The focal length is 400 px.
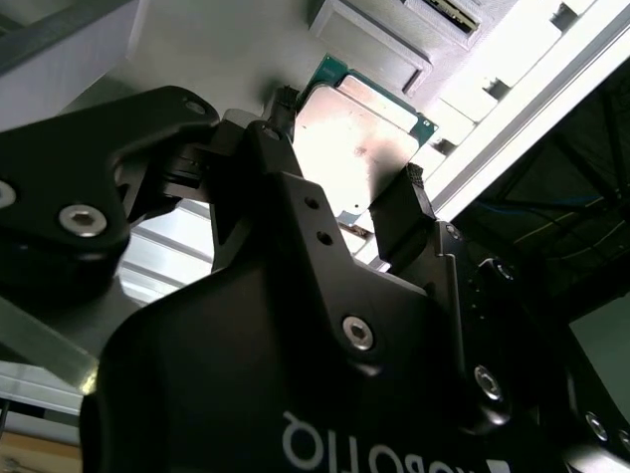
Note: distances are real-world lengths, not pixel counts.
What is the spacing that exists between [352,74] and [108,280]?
110 mm

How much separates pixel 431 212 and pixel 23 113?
0.129 m

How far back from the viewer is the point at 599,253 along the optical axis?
142.2 cm

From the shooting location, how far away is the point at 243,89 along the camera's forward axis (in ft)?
0.667

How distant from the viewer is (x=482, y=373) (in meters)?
0.079

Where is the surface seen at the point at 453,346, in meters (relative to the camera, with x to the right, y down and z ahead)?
(0.029, 0.023, 0.083)

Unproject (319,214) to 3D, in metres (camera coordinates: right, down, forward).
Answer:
(0.001, -0.005, 0.091)

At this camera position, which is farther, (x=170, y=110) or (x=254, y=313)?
(x=170, y=110)

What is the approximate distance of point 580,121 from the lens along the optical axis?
1076mm

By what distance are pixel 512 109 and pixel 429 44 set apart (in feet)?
0.219

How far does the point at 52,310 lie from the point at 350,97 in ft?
0.377

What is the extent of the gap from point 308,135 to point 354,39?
6.5 centimetres

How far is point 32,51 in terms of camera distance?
0.364 feet

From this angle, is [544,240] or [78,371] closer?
[78,371]

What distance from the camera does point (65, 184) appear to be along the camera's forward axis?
67 millimetres

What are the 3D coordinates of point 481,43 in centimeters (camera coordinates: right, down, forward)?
(8.3, -9.6, 19.5)

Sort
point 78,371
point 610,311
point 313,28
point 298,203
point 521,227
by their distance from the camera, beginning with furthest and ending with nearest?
point 521,227, point 610,311, point 313,28, point 298,203, point 78,371

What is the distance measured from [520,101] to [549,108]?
0.055 ft

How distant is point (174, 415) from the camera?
5.3cm

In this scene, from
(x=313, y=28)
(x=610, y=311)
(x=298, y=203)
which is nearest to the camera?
(x=298, y=203)

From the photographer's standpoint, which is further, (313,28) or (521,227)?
(521,227)

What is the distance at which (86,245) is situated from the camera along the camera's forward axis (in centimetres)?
6.1

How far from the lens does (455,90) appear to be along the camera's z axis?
0.211 m
